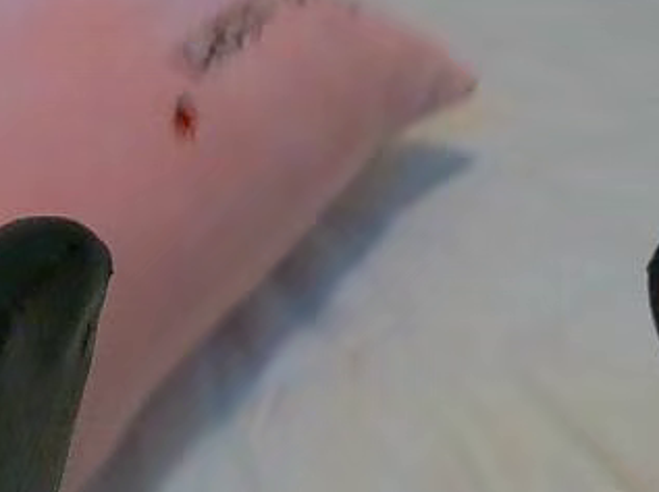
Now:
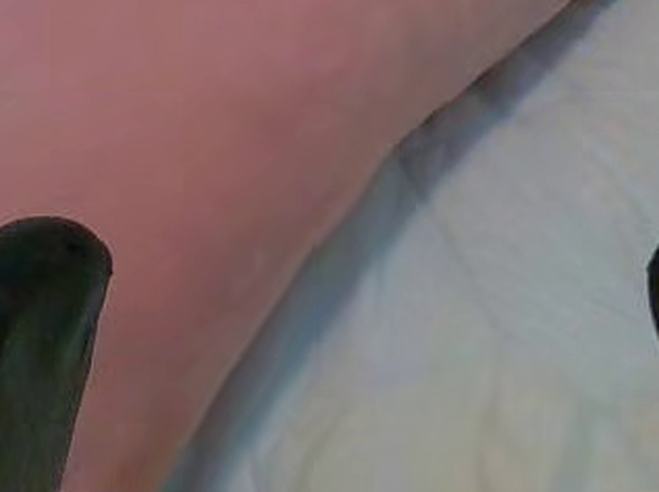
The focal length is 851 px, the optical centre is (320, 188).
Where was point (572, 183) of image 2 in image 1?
[389, 458]
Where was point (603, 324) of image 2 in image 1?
out of view
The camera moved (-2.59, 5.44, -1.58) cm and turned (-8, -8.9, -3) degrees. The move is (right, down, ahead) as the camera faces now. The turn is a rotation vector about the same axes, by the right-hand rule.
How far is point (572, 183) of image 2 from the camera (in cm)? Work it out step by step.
Match in image 1: (389, 458)
Lens distortion: small
Corrected for the turn = (389, 458) rotated by (8, 8.9, 3) degrees = (509, 343)
Shift in y = 343 - 183 = 160 px
Pixels from centre = 343 - 188 = 155 px
Depth = (focal length * move down - pixels from centre * move ahead) / shift = (851 * 5.44 - 155 * (-1.58)) / 160 = (4629.44 - (-244.9)) / 160 = 4874.34 / 160 = 30.5 cm
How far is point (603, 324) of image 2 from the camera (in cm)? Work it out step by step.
Match in image 1: out of view, so can't triangulate
Depth by eye ~ 25.8 cm
